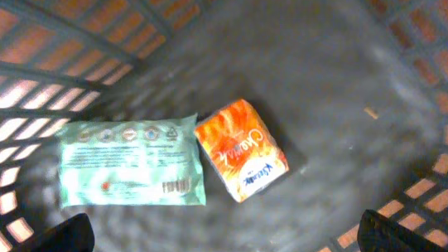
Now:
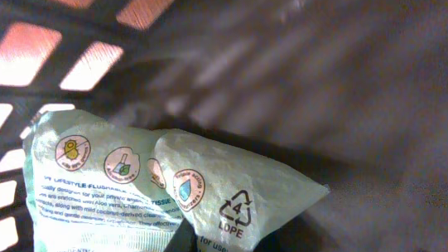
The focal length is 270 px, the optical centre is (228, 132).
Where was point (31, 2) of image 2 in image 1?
[81, 82]
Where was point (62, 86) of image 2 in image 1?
[70, 109]
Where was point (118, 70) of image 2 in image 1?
[93, 102]
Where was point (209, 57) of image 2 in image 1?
[136, 95]
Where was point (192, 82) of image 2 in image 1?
[128, 105]
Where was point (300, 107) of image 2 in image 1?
[175, 113]
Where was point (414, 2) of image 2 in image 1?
[206, 78]
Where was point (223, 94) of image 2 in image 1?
[143, 110]
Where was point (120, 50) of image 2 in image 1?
[97, 94]
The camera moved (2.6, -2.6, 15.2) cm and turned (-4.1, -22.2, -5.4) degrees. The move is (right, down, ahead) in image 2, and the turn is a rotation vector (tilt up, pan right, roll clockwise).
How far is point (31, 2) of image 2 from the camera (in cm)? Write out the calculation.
In image 1: (81, 82)
Lens distortion: small
With the camera's turn undone = (81, 82) rotated by (4.1, 22.2, 5.4) degrees = (202, 61)
Parallax in x = 202 − 31 = 171 px
Pixels from centre = 202 − 228 = -26 px
Depth = (focal length × move right − pixels from centre × move ahead) ÷ parallax = (270 × 2.6 − (-26) × 15.2) ÷ 171 = (702 − (-395.2)) ÷ 171 = 1097.2 ÷ 171 = 6.4 cm
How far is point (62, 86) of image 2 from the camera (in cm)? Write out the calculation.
In image 1: (70, 109)
Lens distortion: small
With the camera's turn undone = (70, 109) rotated by (4.1, 22.2, 5.4) degrees = (192, 85)
Parallax in x = 192 − 62 = 130 px
Pixels from centre = 192 − 228 = -36 px
Depth = (focal length × move right − pixels from centre × move ahead) ÷ parallax = (270 × 2.6 − (-36) × 15.2) ÷ 130 = (702 − (-547.2)) ÷ 130 = 1249.2 ÷ 130 = 9.6 cm
